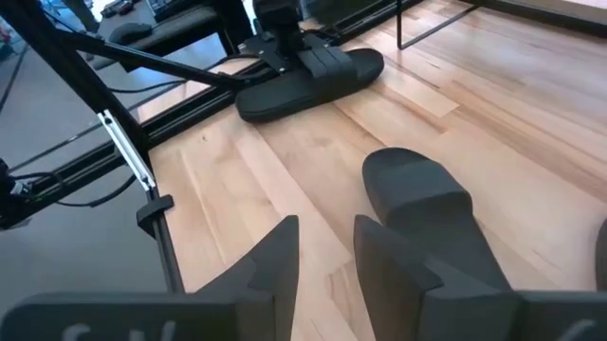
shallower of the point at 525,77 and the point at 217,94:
the point at 525,77
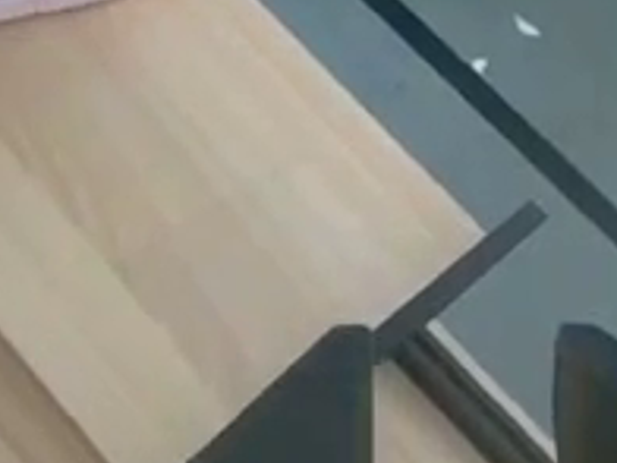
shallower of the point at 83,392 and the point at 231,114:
the point at 83,392
